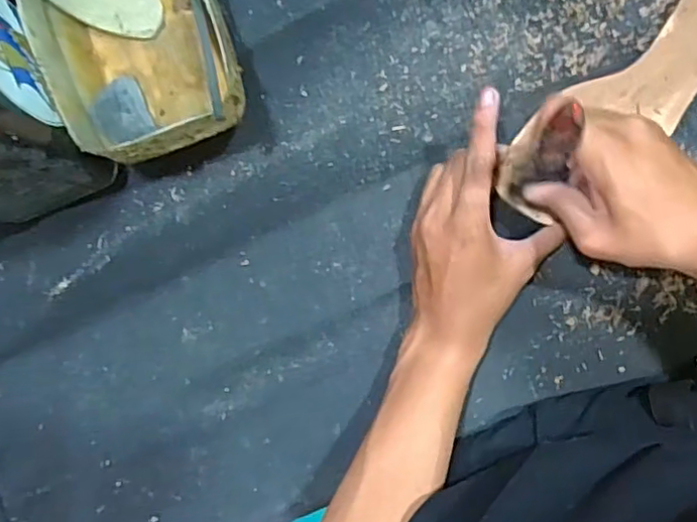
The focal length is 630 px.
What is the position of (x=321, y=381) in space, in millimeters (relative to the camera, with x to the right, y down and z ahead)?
(-21, 97, 503)

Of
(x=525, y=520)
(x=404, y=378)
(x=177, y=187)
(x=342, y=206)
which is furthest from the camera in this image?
(x=177, y=187)

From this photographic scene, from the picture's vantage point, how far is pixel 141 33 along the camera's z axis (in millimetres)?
506

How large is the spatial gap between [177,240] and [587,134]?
0.343 metres

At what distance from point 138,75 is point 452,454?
371mm

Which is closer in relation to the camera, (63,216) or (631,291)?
(631,291)

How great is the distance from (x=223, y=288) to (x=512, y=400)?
24.5cm

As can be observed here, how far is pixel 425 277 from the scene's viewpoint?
1.448 feet

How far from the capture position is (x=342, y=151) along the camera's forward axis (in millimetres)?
521

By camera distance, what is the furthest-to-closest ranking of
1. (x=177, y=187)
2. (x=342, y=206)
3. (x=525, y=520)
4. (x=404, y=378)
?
(x=177, y=187) > (x=342, y=206) > (x=404, y=378) > (x=525, y=520)

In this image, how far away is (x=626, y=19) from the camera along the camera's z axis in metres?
0.478

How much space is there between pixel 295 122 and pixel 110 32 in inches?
6.00

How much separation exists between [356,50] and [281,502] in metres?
0.366

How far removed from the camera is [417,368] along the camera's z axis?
42.7 centimetres

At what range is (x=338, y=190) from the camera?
0.511 m

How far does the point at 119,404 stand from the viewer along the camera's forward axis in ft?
1.716

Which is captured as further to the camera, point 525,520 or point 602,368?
point 602,368

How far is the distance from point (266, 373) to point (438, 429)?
0.167 m

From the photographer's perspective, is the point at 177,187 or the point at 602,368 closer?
the point at 602,368

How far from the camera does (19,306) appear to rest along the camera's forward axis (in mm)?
554

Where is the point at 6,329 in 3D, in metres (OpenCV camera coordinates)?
(-0.282, 0.058, 0.545)

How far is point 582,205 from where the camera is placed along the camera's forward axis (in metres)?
0.388

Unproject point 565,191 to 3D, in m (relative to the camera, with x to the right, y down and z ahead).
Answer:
(0.141, -0.044, 0.399)
